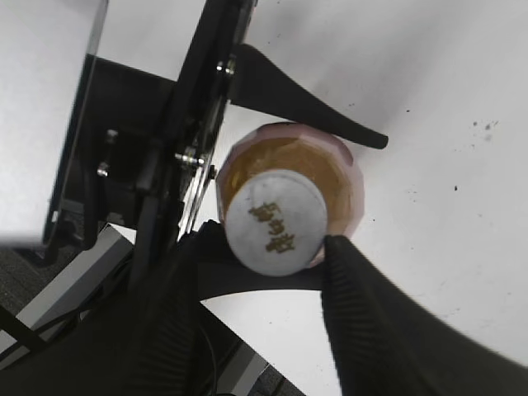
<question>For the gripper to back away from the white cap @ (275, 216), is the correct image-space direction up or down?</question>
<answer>Down</answer>
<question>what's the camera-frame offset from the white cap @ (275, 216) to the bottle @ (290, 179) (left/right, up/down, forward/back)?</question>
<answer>0.4 cm right / 1.0 cm up / 0.0 cm forward</answer>
